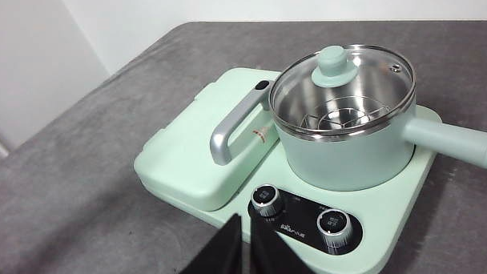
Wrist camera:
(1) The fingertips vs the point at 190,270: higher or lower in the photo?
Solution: higher
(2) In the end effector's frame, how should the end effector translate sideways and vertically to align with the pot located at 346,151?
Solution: right: 10.3 centimetres, down: 7.3 centimetres
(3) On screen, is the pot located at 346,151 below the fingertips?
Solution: no
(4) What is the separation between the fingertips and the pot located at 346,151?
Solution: approx 26.3 centimetres
